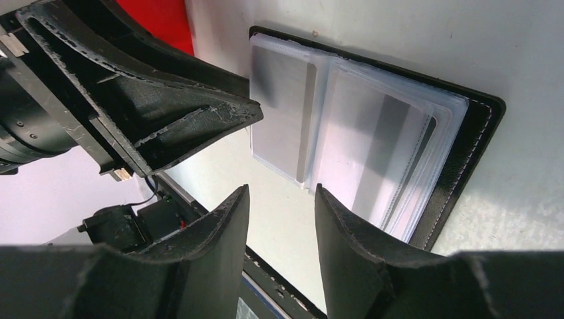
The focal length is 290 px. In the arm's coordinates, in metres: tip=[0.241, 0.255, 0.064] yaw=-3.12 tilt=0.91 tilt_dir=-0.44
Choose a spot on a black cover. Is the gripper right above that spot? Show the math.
Black cover: pixel (486, 107)
Spot straight below the gripper: (334, 164)
Error right in the picture ≈ 0.064 m
Error up in the picture ≈ 0.053 m
Picture right, in the arm's axes = (cos(yaw), sin(yaw)) = (cos(-3.12), sin(-3.12)) = (-1.000, -0.022)
Picture up, in the arm's axes = (-sin(yaw), cos(yaw)) = (0.022, -1.000)
Move = error right · picture right + error up · picture up = 0.064 · (-1.000, -0.022) + 0.053 · (0.022, -1.000) = (-0.063, -0.054) m
Target = tip + move = (0.241, 0.255) + (-0.063, -0.054) = (0.178, 0.201) m
Length of the move = √((-0.063)² + (-0.054)²) = 0.083 m
Lined up (within 0.02 m)? 0.083 ≥ 0.02, so no
